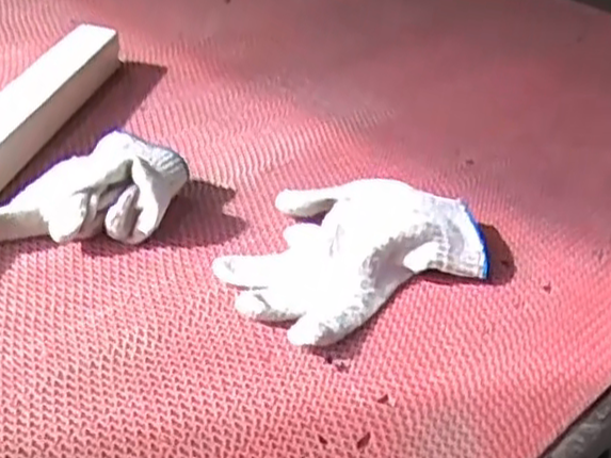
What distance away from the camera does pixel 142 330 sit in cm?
45.4

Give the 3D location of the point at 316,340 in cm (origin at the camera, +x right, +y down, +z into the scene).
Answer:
(0.6, 6.2, 44.9)

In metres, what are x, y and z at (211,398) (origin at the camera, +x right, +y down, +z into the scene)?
(-0.050, 0.090, 0.422)

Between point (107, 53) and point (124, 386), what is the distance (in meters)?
0.352

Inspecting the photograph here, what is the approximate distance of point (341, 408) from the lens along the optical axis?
42.8 centimetres

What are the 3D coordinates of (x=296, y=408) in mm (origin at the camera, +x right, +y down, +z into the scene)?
(-5, 95, 424)

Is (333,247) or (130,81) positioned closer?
(333,247)

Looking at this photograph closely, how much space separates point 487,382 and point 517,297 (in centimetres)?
8.1

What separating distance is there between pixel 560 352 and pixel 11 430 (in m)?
0.306

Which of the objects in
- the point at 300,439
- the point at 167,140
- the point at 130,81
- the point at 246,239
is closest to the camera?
the point at 300,439

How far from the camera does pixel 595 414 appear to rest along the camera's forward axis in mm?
445

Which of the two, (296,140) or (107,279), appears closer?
(107,279)

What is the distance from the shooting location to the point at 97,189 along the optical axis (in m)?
0.491

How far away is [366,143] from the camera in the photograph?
2.100 ft

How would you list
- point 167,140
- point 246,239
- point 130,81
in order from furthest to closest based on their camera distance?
point 130,81 > point 167,140 > point 246,239

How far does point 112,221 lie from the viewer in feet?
1.630

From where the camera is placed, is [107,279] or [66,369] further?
[107,279]

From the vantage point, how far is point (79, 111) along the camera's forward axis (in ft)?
2.169

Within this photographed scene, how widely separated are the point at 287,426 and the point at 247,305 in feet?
0.272

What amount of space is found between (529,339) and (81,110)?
1.320 feet

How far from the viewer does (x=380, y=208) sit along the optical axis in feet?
1.712

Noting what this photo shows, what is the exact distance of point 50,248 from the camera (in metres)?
0.498

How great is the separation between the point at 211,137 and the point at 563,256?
275 millimetres
